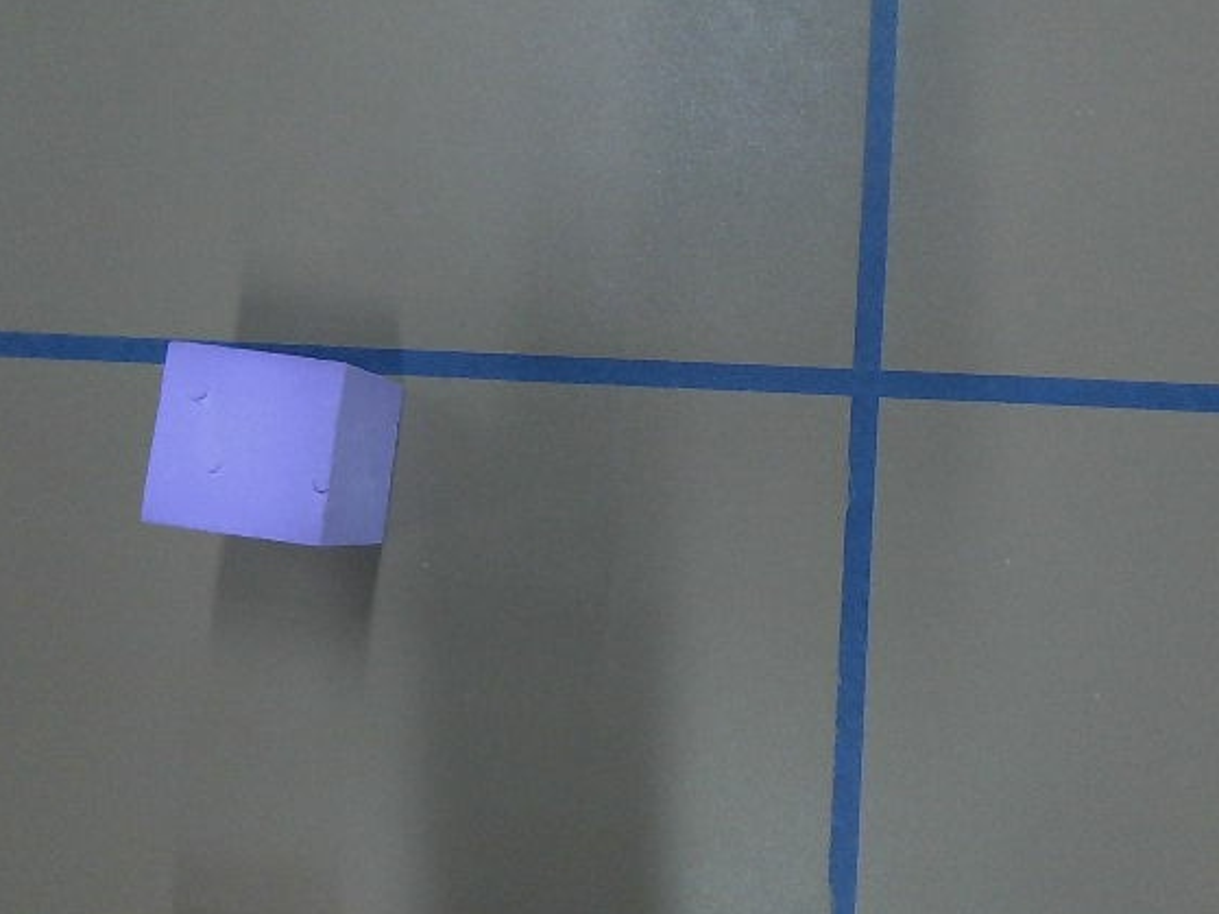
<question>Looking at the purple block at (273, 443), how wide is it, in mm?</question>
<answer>81</answer>
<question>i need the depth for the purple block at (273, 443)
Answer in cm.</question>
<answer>32.8</answer>
